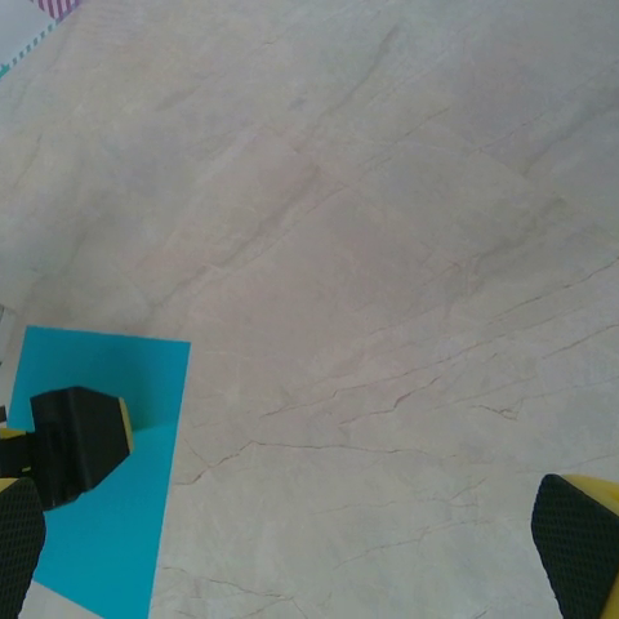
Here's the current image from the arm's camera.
Prompt: Compute the x-y correction (end-effector frame, no approach) needed to point the gripper at the sheet at [111, 517]. Use millimetres. No need to be exact.
Response: left 118 / down 210

Prompt: How far is it, along the gripper's heading, from the fingertips to the sheet at [111, 517]? Use millimetres. No need to be exact.
Response: 181

